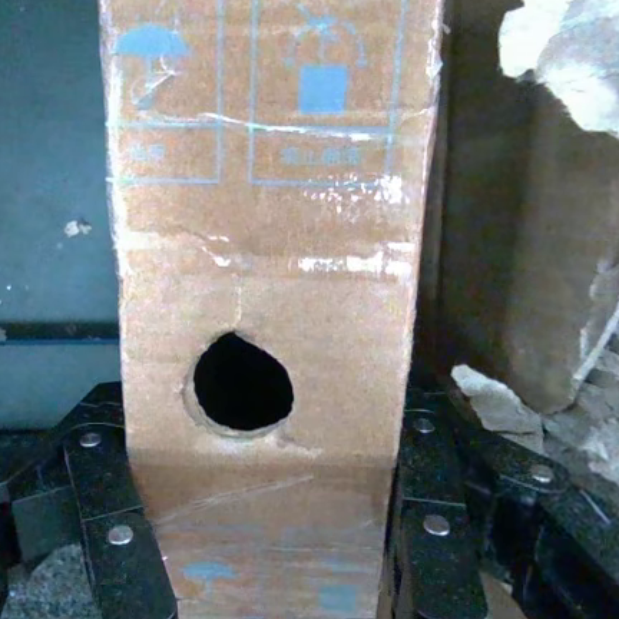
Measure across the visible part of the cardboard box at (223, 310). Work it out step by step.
Real span: about 4.9 cm
Edges: (119, 310), (414, 310)
Span in the image = 414 - 119 = 295 px
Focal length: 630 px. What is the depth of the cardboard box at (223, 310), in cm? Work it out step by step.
Distance = focal length * real span / span in the image = 630 * 4.9 / 295 = 10.5 cm
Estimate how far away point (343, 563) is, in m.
0.118
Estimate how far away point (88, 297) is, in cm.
31.5
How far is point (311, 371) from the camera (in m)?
0.106
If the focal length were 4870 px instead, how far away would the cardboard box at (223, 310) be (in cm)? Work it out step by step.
Distance = focal length * real span / span in the image = 4870 * 4.9 / 295 = 80.9 cm
